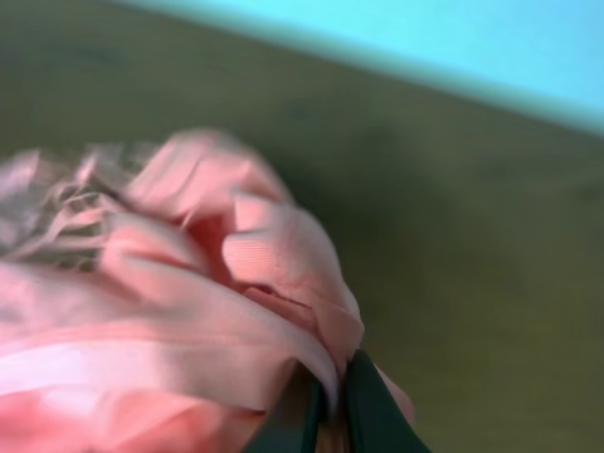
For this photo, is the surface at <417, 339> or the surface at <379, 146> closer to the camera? surface at <417, 339>
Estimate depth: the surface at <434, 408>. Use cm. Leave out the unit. 29
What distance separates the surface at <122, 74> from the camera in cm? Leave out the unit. 41
